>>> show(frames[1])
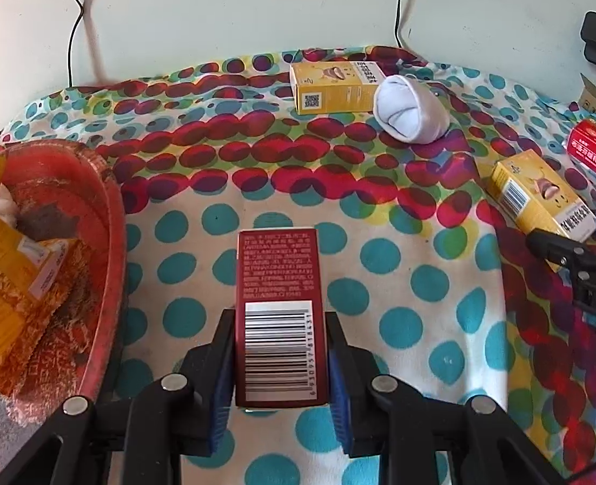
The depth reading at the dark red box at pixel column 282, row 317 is 9.9 cm.
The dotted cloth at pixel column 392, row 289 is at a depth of 18.2 cm.
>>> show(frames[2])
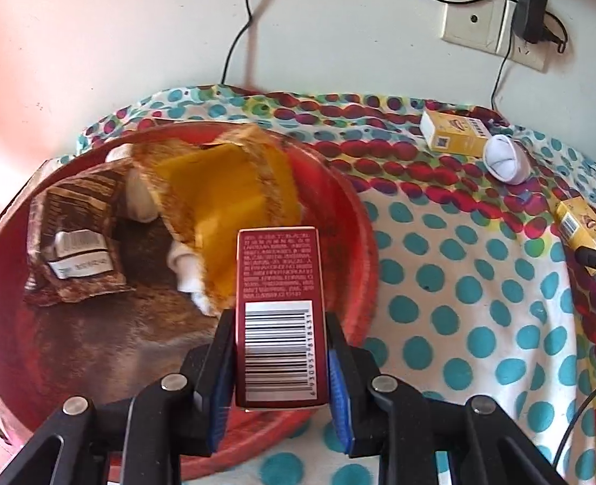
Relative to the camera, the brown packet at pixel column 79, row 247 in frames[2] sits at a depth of 18.7 cm.
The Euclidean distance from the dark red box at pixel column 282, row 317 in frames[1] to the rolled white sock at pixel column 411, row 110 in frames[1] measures 20.6 cm.
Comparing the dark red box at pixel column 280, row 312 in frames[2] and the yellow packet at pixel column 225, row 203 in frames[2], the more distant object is the yellow packet.
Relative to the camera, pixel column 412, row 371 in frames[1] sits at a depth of 15.2 cm.
